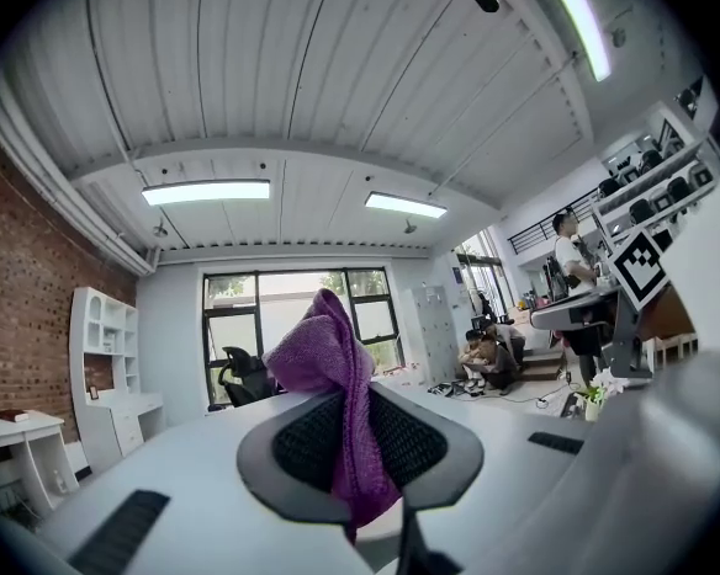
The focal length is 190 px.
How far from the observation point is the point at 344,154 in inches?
60.20

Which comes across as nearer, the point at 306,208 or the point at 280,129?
the point at 280,129

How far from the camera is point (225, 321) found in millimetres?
2588

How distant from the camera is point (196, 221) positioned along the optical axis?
185.7 cm

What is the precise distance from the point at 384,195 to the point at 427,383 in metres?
2.936

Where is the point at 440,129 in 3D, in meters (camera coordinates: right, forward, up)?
(0.821, 1.473, 1.580)

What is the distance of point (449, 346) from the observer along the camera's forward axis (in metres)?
3.255

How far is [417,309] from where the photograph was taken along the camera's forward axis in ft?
10.537

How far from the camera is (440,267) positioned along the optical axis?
446.6 cm

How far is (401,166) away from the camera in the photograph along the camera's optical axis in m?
1.816

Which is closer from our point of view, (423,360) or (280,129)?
(280,129)

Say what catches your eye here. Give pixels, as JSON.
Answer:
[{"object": "cloth", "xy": [329, 382]}]

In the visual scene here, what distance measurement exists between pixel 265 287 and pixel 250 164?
6.692ft

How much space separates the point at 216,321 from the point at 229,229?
1502 mm

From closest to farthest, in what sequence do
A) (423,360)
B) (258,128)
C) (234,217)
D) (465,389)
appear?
(258,128)
(234,217)
(465,389)
(423,360)

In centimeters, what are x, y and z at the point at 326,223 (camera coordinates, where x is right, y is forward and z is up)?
(-50.7, 271.1, 97.3)

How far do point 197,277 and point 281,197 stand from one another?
1898 millimetres

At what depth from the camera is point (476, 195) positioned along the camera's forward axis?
8.036 ft
